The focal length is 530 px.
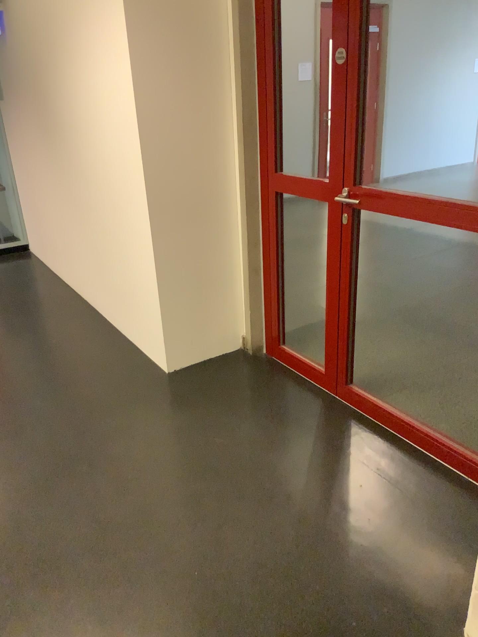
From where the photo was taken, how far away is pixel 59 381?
3070 mm

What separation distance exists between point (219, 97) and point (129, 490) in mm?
1961

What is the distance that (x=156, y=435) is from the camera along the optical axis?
2535 millimetres

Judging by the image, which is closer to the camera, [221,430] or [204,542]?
[204,542]

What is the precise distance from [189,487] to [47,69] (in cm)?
294

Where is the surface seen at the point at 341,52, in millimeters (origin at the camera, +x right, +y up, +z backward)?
(424, 1067, -2178)

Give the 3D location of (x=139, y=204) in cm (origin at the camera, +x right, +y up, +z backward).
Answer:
(-51, 56, -275)

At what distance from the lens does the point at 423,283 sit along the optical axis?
4188 millimetres

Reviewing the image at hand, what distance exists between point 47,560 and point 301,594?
0.90 meters

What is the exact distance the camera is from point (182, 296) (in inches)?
118

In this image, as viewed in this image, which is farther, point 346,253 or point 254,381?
point 254,381

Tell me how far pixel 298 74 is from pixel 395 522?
231 centimetres

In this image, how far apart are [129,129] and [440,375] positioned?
209cm

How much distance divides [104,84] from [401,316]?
2.39 meters

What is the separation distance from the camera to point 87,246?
3.82 metres

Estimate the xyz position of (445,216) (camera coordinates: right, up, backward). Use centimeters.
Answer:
(77, 35, -196)

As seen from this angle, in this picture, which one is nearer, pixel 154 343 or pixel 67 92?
pixel 154 343

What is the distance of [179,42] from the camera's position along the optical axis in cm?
254

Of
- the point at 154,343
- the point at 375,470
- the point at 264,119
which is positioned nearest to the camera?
the point at 375,470

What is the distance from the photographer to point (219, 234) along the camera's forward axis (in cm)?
299

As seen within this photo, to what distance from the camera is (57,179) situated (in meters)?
4.06

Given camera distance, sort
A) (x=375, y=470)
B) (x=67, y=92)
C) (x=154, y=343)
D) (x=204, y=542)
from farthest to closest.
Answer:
1. (x=67, y=92)
2. (x=154, y=343)
3. (x=375, y=470)
4. (x=204, y=542)

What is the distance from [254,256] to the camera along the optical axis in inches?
118
